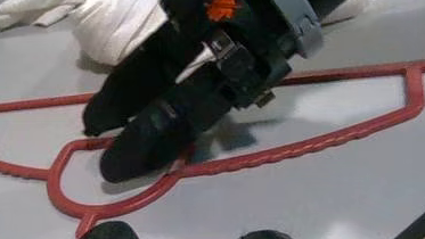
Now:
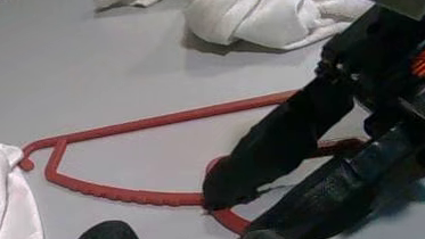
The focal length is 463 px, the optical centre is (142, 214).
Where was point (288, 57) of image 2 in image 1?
hidden
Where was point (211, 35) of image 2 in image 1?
[101, 56]
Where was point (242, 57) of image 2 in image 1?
hidden
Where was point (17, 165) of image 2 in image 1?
out of view
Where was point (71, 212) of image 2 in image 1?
out of view
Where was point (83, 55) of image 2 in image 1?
out of view
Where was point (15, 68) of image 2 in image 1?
out of view
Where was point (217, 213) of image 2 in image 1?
out of view
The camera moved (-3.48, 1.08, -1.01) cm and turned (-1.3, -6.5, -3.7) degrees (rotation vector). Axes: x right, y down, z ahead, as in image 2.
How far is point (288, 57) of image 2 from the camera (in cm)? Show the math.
Same point in image 1: hidden, so can't triangulate
Estimated depth ≈ 30.3 cm
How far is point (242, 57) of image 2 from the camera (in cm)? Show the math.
Same point in image 1: hidden, so can't triangulate
Estimated depth ≈ 32.4 cm
